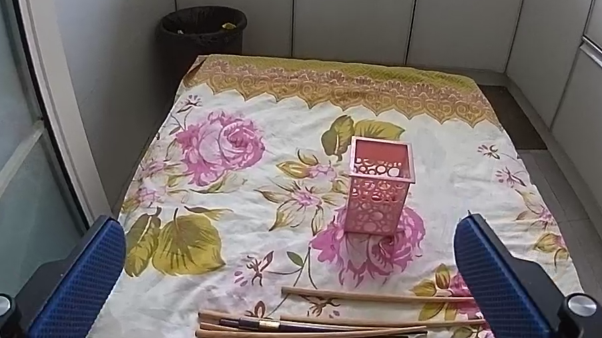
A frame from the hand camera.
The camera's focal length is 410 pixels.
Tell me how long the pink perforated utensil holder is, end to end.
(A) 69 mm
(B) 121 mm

(B)

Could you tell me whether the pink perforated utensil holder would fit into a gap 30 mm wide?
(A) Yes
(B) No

(B)

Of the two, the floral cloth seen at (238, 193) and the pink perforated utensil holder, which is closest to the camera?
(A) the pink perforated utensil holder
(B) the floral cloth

(A)

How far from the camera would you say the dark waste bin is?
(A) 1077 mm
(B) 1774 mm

(A)

